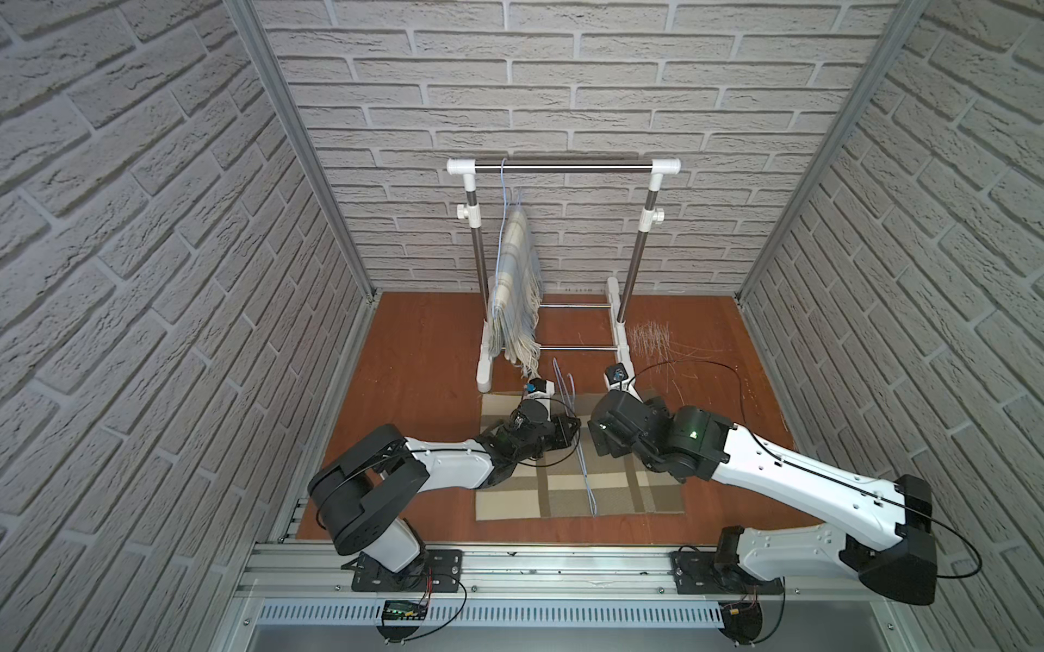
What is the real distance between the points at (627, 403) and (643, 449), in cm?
6.2
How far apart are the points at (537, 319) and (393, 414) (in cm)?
46.1
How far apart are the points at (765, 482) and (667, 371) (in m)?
0.610
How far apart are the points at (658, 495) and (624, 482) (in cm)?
7.5
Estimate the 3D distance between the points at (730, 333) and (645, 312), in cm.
24.8
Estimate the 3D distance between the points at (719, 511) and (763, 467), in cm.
46.5
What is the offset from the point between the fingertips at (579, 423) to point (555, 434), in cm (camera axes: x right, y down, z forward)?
-5.5, 0.1, -8.7
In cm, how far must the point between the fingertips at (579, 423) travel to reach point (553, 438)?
11.0
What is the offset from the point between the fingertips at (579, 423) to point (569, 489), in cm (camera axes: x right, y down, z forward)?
-2.2, 14.1, -1.0
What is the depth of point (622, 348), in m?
1.048
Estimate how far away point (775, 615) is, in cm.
71.5
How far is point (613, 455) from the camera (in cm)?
65.3
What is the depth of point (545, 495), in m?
0.839
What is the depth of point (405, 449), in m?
0.504
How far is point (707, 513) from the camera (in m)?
0.830
